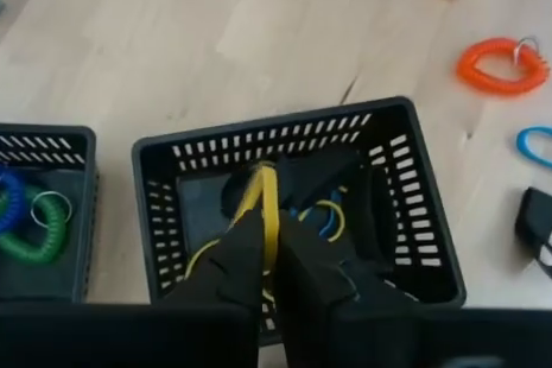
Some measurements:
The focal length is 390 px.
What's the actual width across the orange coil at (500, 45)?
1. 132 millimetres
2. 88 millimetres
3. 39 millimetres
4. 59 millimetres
4
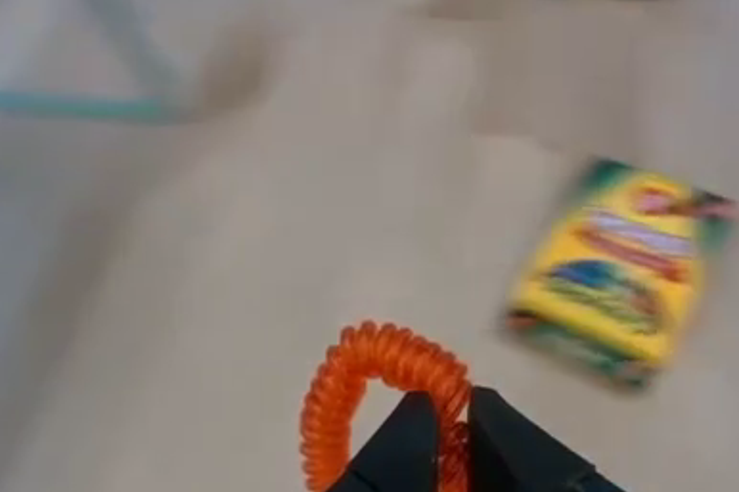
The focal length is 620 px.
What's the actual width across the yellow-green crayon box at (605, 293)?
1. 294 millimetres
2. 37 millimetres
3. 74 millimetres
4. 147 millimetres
3
